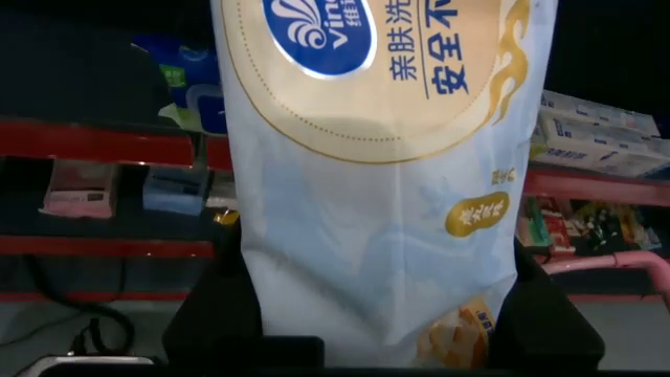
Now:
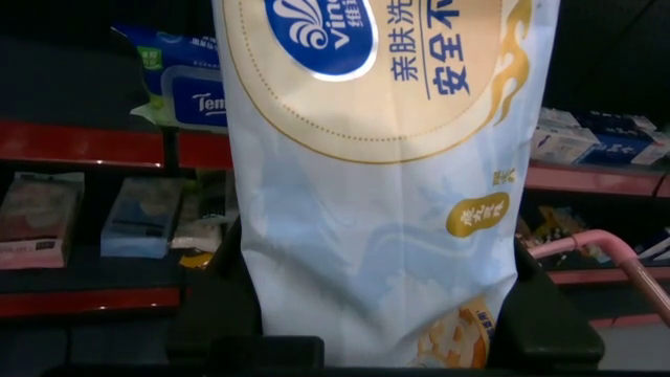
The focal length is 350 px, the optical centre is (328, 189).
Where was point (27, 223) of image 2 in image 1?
[79, 174]
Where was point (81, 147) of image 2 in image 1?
[113, 148]
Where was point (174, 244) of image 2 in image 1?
[209, 203]
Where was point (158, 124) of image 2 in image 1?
[186, 129]
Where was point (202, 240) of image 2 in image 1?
[234, 201]
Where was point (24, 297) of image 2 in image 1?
[82, 241]
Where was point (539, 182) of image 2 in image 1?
[591, 195]
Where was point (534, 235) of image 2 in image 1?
[575, 214]
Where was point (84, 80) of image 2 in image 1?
[113, 70]
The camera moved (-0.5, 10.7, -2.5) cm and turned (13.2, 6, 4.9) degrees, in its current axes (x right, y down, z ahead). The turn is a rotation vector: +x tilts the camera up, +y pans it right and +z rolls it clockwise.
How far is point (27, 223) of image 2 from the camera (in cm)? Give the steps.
Match in image 1: (79, 174)
Lens distortion: small
Without the rotation = (79, 174) rotated by (-13.2, -6, -4.9) degrees = (15, 283)
Disparity in y = 283 - 223 = 60 px
Pixels from centre = 283 - 189 = 94 px
Depth = (focal length * move down - pixels from centre * move ahead) / disparity = (350 * 10.7 - 94 * (-2.5)) / 60 = (3745 - (-235)) / 60 = 3980 / 60 = 66.3 cm
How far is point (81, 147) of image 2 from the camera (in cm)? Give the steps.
Match in image 1: (113, 148)
Lens distortion: small
Without the rotation = (113, 148) rotated by (-13.2, -6, -4.9) degrees = (58, 251)
Disparity in y = 251 - 147 = 104 px
Pixels from centre = 251 - 189 = 62 px
Depth = (focal length * move down - pixels from centre * move ahead) / disparity = (350 * 10.7 - 62 * (-2.5)) / 104 = (3745 - (-155)) / 104 = 3900 / 104 = 37.5 cm
